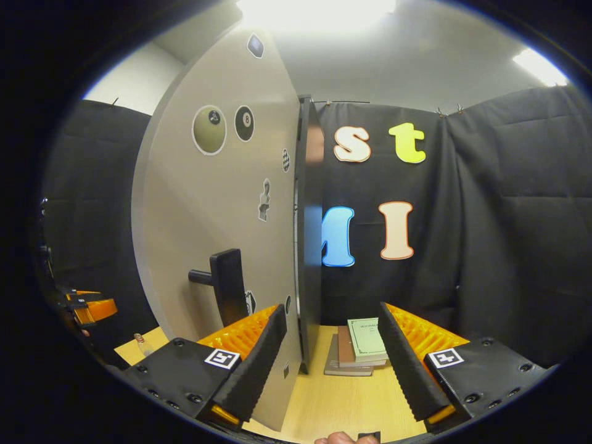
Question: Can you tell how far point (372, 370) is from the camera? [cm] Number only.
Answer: 43.9

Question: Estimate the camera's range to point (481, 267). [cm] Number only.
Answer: 49.2

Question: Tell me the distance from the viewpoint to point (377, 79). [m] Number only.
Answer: 0.908

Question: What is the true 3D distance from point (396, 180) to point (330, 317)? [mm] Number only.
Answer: 824

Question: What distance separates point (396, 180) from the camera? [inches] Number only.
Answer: 33.2

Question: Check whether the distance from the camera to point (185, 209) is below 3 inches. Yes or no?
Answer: no

